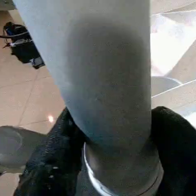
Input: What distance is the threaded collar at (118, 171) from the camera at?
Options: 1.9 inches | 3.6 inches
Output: 3.6 inches
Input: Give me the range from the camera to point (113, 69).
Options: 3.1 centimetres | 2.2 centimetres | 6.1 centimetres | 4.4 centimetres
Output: 6.1 centimetres
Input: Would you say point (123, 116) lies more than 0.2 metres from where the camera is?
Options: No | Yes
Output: No
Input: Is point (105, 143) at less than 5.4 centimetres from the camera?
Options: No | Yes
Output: No
